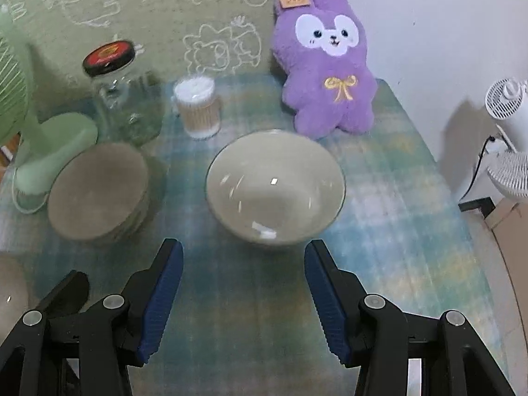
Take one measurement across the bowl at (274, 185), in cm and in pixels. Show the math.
Physical size ≈ 12.5 cm
Edges: (206, 188), (345, 188)
Apparent size = 345 − 206 = 139 px
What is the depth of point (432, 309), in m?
0.223
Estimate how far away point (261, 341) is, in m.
0.228
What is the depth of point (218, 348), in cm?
22.6
